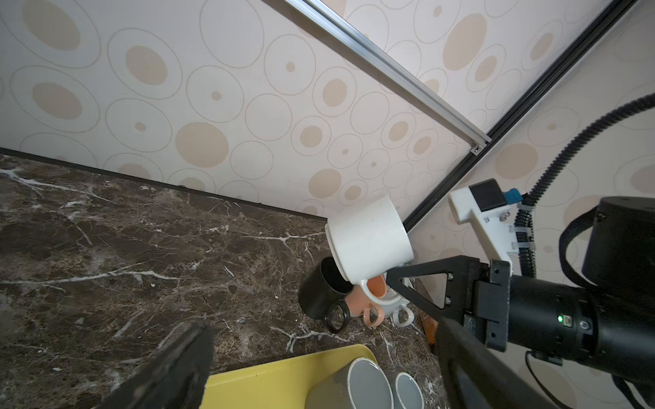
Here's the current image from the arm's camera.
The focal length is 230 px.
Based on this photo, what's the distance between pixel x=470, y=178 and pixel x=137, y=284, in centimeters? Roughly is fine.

92 centimeters

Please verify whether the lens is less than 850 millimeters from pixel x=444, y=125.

yes

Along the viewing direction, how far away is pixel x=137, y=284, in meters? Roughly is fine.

0.35 meters

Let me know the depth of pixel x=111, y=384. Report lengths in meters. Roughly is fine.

0.27 meters

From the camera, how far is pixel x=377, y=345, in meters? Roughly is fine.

0.51 meters

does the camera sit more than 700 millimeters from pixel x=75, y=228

no

